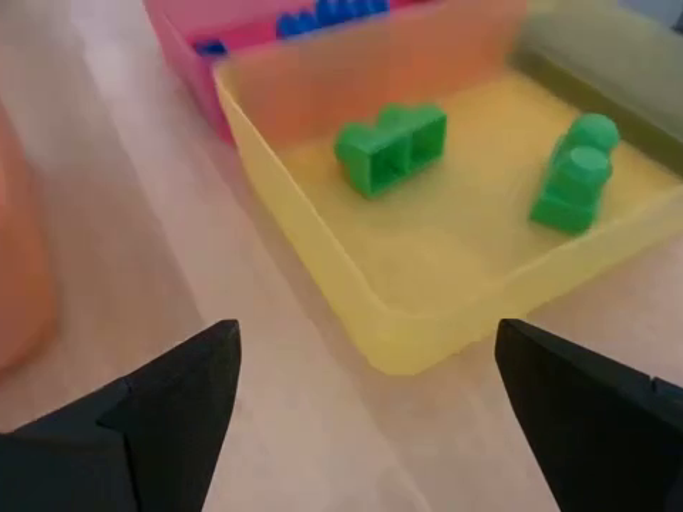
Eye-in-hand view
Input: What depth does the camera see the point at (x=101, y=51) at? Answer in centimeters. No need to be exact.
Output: Maybe 38 cm.
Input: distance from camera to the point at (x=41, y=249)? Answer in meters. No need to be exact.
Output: The depth is 0.20 m.
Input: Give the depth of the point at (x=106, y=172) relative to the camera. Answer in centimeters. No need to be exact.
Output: About 29 cm.
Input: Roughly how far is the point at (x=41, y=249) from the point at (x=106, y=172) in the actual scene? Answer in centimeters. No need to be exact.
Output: Somewhere around 10 cm.
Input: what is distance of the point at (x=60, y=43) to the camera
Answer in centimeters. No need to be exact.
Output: About 39 cm.
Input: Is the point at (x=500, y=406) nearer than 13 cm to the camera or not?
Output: Nope.
